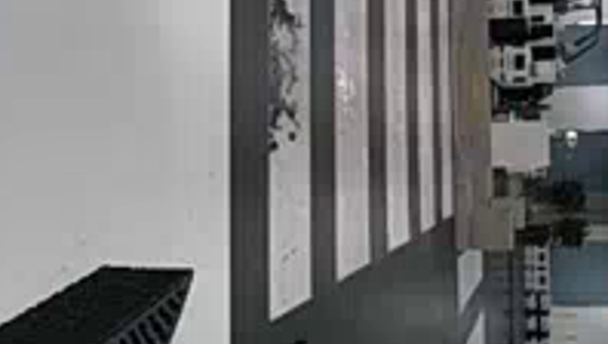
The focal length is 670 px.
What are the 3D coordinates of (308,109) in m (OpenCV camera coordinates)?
(0.025, -0.271, 2.889)

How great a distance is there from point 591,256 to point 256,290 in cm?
1384.2

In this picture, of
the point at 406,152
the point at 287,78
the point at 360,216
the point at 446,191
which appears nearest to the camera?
the point at 287,78

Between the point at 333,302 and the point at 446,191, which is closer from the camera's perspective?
the point at 333,302

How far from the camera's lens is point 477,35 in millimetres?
7227

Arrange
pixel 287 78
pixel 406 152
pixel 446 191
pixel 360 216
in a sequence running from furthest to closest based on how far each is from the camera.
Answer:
1. pixel 446 191
2. pixel 406 152
3. pixel 360 216
4. pixel 287 78

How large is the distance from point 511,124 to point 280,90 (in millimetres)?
6494

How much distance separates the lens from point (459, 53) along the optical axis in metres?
6.651

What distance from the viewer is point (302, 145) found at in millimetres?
2844

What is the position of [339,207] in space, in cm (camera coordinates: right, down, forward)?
(17.7, 16.6, 326.3)

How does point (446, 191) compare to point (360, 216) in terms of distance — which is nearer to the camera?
point (360, 216)

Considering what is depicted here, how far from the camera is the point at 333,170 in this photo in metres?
3.200

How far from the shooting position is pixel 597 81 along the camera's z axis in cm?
1396.6

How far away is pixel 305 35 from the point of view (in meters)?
2.858

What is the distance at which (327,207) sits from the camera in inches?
122.51

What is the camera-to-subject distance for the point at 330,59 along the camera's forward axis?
313.2cm

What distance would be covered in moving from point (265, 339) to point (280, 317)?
13.2 cm

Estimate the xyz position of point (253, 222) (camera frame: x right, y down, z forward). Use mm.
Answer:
(-166, 171, 2428)

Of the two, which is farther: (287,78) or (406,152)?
(406,152)

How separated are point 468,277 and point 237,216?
16.820 feet

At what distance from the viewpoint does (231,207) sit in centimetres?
227.9

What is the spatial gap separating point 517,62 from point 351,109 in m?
6.287

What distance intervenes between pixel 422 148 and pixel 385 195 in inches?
43.15
